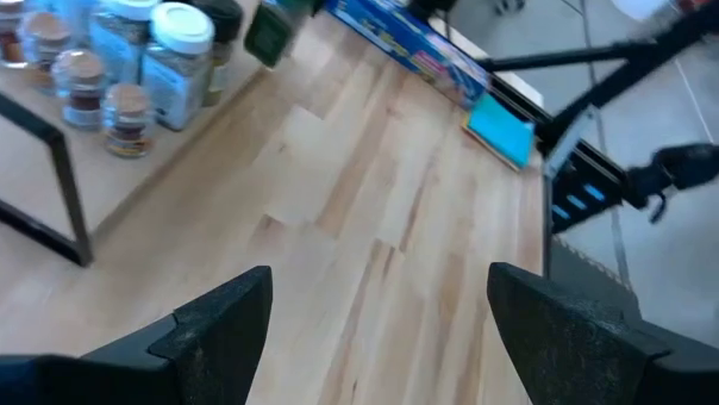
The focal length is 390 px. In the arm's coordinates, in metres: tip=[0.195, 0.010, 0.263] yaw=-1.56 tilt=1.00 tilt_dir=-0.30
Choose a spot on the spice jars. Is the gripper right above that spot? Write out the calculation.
Spice jars: at (135, 61)
Going straight down, the gripper lands at: (212, 402)
Gap right in the image ≈ -0.126 m
Gap up in the image ≈ 0.244 m
Image right, in the arm's axes = (cos(yaw), sin(yaw)) = (cos(-1.56), sin(-1.56)) = (0.011, -1.000)
Image up, in the arm's axes = (-sin(yaw), cos(yaw)) = (1.000, 0.011)
Move = gap right × image right + gap up × image up = -0.126 × (0.011, -1.000) + 0.244 × (1.000, 0.011) = (0.243, 0.129) m
Target = tip + move = (0.195, 0.010) + (0.243, 0.129) = (0.438, 0.139) m
Distance to move = √(0.243² + 0.129²) = 0.275 m
Lined up (within 0.02 m)? 0.275 ≥ 0.02, so no
